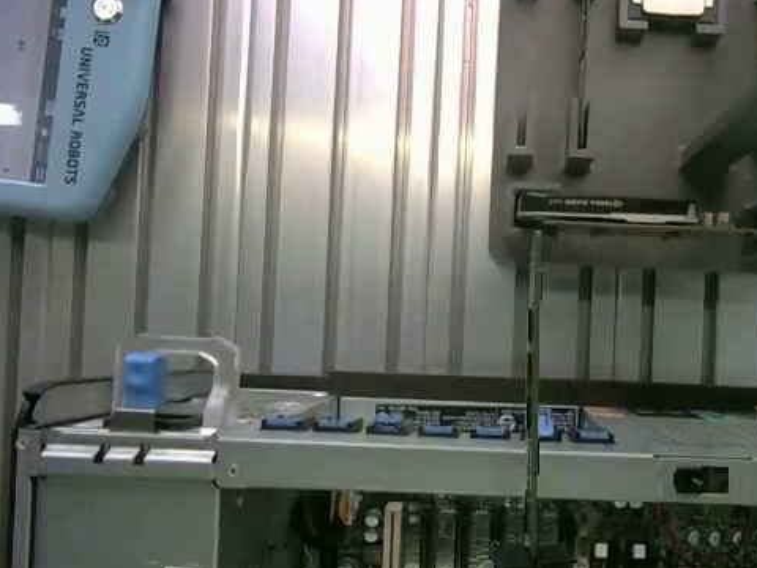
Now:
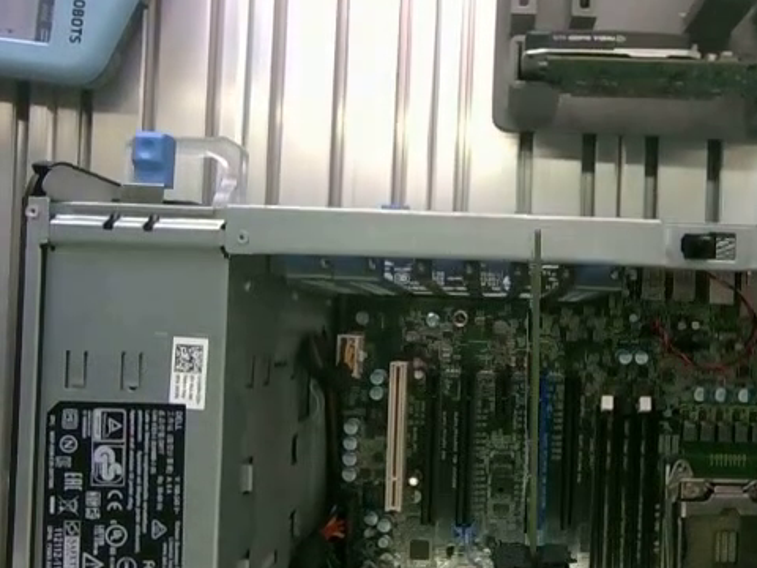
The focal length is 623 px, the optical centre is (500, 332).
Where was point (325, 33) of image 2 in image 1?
[321, 163]
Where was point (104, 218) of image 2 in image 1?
[95, 449]
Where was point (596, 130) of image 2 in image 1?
[594, 263]
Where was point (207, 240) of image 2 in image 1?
[198, 474]
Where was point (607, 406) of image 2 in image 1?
[602, 554]
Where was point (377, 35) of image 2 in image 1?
[373, 165]
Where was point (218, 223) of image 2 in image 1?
[209, 454]
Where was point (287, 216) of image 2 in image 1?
[279, 449]
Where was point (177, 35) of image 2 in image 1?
[172, 164]
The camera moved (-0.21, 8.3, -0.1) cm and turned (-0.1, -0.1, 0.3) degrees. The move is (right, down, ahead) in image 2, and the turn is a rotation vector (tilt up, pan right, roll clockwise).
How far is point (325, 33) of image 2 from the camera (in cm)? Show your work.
In image 1: (321, 163)
Lens distortion: small
Corrected for the turn = (321, 163) rotated by (0.1, 0.1, -0.3) degrees = (321, 163)
Parallax in y = 163 - 33 = 130 px
Pixels from centre = 163 - 332 = -169 px
Depth = (focal length * move down - pixels from centre * move ahead) / parallax = (623 * 8.3 - (-169) * (-0.1)) / 130 = (5170.9 - 16.9) / 130 = 5154 / 130 = 39.6 cm
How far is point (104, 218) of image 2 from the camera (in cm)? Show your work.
In image 1: (95, 449)
Lens distortion: small
Corrected for the turn = (95, 449) rotated by (0.1, 0.1, -0.3) degrees = (97, 450)
Parallax in y = 450 - 218 = 232 px
Pixels from centre = 450 - 332 = 118 px
Depth = (focal length * move down - pixels from centre * move ahead) / parallax = (623 * 8.3 - 118 * (-0.1)) / 232 = (5170.9 - (-11.8)) / 232 = 5182.7 / 232 = 22.3 cm
